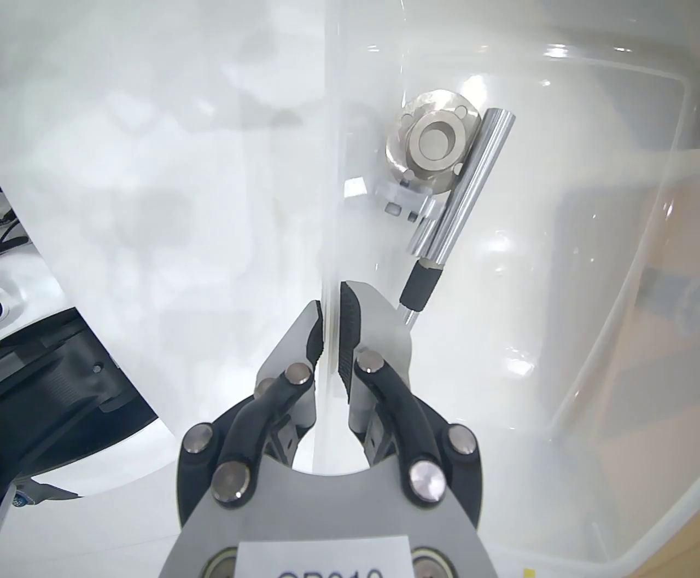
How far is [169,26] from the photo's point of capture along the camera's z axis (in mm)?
145

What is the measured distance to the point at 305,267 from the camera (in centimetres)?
20.7

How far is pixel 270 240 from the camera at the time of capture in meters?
0.196

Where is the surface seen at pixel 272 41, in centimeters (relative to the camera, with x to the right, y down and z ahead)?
(-4.5, -15.3, 15.4)

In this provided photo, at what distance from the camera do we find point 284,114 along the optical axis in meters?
0.170

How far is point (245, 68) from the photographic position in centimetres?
15.8

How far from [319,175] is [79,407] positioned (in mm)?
747

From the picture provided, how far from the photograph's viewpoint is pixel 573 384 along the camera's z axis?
235mm

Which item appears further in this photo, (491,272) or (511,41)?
(491,272)

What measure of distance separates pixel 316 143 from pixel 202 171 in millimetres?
81

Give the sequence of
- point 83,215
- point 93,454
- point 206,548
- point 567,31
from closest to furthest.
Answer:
point 206,548, point 567,31, point 83,215, point 93,454

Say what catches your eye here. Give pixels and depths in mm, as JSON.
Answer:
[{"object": "tub", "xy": [547, 307], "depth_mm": 205}]

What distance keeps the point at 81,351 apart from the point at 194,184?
618 millimetres

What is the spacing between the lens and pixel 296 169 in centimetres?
18.2

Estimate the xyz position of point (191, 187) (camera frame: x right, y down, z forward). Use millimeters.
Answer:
(-107, -68, 178)

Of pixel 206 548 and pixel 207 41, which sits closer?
pixel 206 548

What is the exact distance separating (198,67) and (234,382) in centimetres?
23.7

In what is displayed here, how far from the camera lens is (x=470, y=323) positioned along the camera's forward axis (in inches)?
8.82
